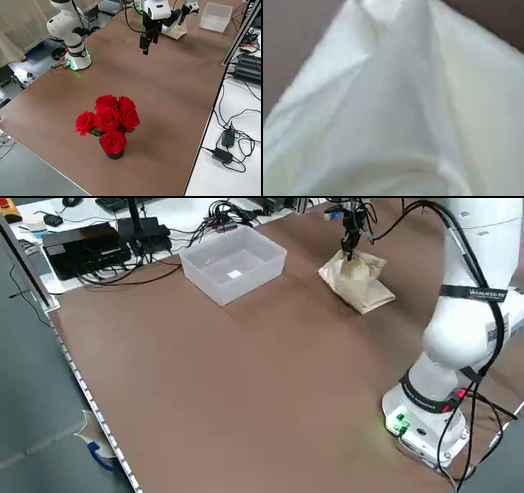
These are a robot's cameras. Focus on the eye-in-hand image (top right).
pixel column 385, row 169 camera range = 0.138 m.
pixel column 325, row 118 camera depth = 0.159 m.
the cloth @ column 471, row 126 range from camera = 0.180 m.
